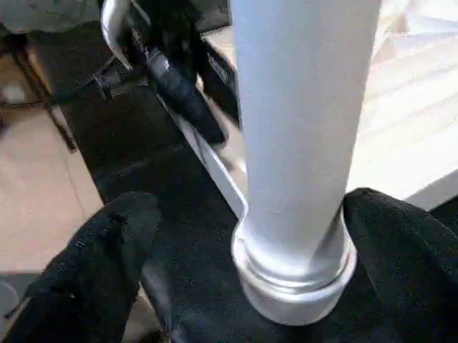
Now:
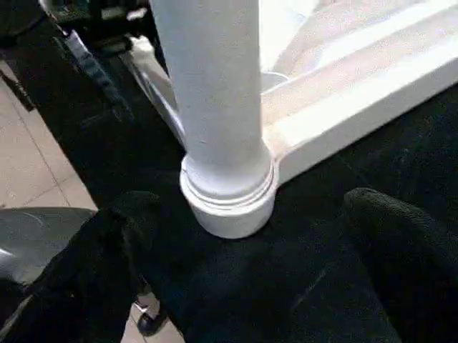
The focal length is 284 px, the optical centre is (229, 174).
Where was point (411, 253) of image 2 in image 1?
on the gripper
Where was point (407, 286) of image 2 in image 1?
on the gripper
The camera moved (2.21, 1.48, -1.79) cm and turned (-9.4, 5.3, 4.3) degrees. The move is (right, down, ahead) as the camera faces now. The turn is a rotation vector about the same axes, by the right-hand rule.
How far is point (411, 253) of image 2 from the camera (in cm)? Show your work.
Match in image 1: it moves with the camera, so can't triangulate
Depth: about 6.6 cm
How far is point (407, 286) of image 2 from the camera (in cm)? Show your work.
Match in image 1: it moves with the camera, so can't triangulate
Depth: about 6.7 cm
